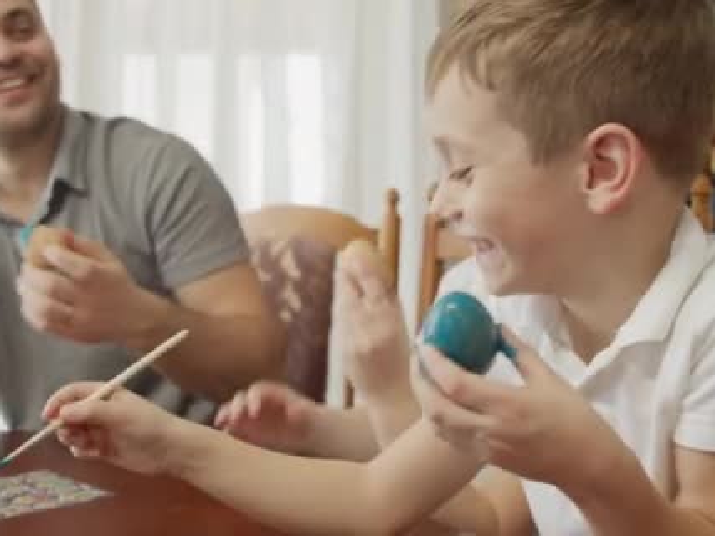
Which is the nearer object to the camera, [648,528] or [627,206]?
[648,528]

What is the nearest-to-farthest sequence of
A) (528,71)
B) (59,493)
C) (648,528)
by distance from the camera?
(648,528), (528,71), (59,493)

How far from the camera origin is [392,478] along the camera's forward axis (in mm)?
930

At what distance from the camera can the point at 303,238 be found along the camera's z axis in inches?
70.0

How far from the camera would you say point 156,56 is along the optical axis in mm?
2619

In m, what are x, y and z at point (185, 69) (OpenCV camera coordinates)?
(-0.43, -0.49, 2.62)

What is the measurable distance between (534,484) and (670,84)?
383 millimetres

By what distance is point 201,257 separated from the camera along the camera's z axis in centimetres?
152

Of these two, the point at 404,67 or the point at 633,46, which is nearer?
the point at 633,46

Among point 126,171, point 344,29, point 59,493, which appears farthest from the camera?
point 344,29

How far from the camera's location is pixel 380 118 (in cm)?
266

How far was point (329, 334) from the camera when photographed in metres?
1.77

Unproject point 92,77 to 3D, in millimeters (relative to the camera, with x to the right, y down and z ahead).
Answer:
(-650, -467, 2612)

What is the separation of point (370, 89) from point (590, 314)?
1816 millimetres

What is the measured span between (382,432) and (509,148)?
13.1 inches

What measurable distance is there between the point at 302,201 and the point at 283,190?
5cm

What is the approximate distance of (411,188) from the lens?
265 cm

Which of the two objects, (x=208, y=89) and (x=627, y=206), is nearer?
(x=627, y=206)

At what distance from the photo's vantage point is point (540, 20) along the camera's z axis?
32.7 inches

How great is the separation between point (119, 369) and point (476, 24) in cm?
88

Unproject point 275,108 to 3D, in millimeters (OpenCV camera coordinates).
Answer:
(-203, -396, 2625)

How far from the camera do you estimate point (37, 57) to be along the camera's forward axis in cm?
164

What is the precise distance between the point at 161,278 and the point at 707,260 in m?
0.92
